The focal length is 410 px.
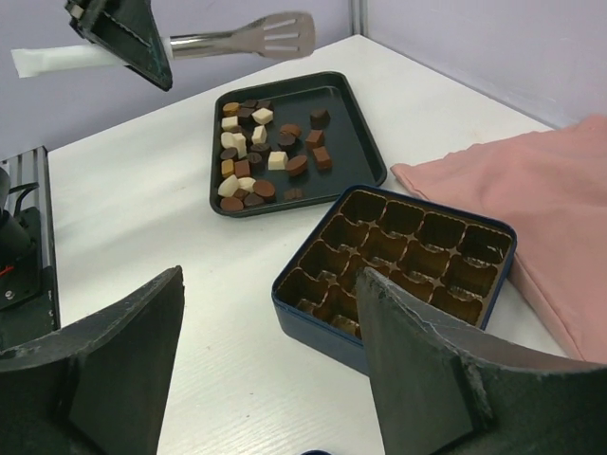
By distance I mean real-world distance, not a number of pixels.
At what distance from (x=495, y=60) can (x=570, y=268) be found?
403mm

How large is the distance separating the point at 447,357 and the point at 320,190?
1.637 feet

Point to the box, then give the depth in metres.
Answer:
(404, 256), 0.421 metres

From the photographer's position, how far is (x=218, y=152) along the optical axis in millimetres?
639

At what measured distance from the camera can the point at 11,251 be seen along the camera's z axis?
20.06 inches

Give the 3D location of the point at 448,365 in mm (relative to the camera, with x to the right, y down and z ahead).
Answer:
(25, 24, 72)

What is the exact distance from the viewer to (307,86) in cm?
76.7

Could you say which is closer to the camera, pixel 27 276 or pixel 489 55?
pixel 27 276

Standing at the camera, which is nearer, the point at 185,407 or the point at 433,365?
the point at 433,365

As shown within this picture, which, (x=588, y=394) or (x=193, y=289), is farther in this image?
(x=193, y=289)

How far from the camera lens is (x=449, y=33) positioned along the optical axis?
2.399ft

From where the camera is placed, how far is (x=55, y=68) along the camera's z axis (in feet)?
1.144

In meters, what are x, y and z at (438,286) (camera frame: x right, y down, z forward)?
(0.121, 0.054, 0.380)

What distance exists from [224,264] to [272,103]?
378mm

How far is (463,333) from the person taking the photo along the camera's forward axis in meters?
0.088

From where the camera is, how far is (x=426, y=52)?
2.618 ft

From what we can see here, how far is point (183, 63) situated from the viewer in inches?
32.02

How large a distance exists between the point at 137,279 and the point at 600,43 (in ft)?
2.119
